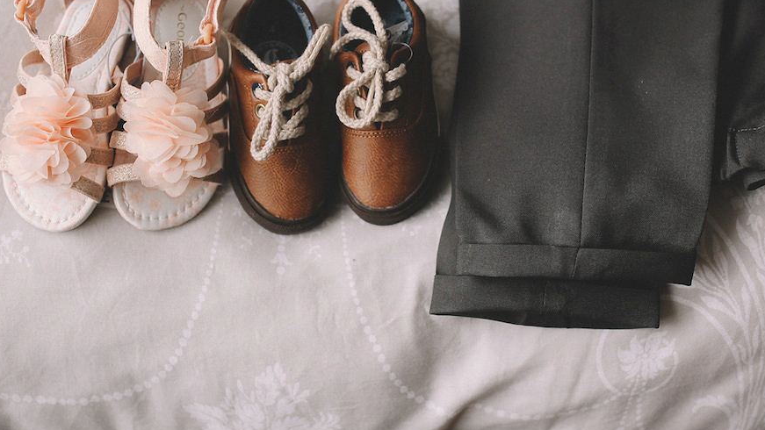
* **the cream shoelace bow at [280, 93] z distance from camera:** 41.2 cm
* **range to the spot at [654, 128]:** 42.3 cm
* **the folded trouser leg at [608, 99] distance from viewpoint:** 42.6 cm
* **the spot at [739, 113] distance from viewpoint:** 42.2 cm
* **3D distance between the folded trouser leg at [608, 99] and the baby sandal at [64, 94]:** 28.5 cm
